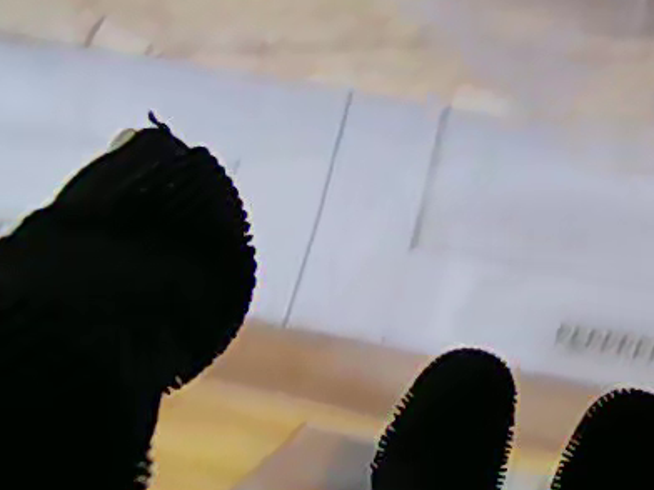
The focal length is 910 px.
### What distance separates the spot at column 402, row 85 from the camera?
42.2 centimeters

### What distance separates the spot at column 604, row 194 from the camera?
40.5 centimeters

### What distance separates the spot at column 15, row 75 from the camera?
54.5 centimeters

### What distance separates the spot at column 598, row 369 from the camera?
38.5 centimeters

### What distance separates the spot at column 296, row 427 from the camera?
42.2 centimeters

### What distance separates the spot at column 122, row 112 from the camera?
51.3 centimeters

